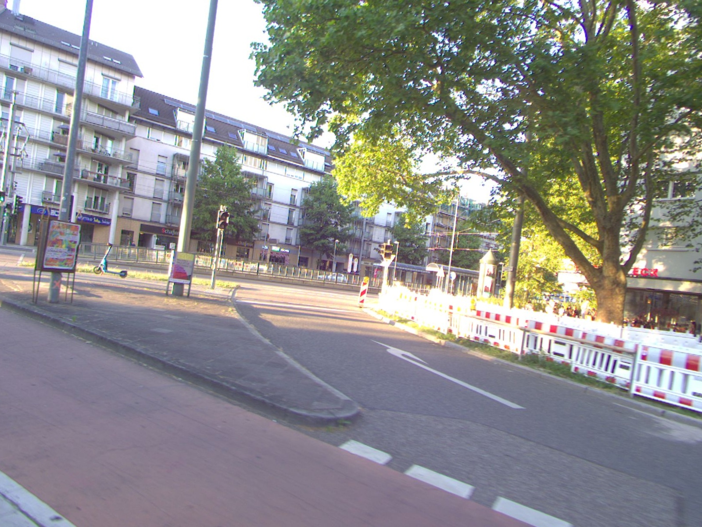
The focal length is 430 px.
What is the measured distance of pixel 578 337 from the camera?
9.63 m

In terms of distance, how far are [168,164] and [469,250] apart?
49.5 metres

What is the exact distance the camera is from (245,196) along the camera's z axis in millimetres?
49783

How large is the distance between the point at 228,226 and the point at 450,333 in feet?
34.2

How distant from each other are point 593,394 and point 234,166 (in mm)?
47241

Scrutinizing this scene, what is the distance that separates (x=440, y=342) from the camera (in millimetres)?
12446

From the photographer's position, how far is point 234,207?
5466 centimetres

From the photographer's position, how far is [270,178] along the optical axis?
6051 cm

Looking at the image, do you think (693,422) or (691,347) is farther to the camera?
(691,347)

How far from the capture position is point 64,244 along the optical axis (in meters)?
8.10

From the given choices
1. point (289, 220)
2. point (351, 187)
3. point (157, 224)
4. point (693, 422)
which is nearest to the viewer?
point (693, 422)

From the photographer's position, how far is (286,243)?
6277 centimetres

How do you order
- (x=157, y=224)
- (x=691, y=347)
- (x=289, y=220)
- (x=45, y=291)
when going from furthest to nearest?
(x=289, y=220) → (x=157, y=224) → (x=691, y=347) → (x=45, y=291)

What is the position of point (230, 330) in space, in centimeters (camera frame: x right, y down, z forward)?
(-233, 124, 831)

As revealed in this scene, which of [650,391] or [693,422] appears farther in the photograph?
[650,391]

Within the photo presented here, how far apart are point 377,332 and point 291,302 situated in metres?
6.47

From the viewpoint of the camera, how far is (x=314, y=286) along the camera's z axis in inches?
1377

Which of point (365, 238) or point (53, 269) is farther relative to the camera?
point (365, 238)

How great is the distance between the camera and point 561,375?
935 centimetres

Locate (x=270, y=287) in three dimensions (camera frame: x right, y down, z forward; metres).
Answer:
(-4.90, 1.44, 26.20)

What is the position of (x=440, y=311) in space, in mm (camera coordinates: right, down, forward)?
(2933, 1510, 14285)

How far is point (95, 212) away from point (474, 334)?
46226 millimetres

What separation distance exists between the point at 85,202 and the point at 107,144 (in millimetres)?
6725
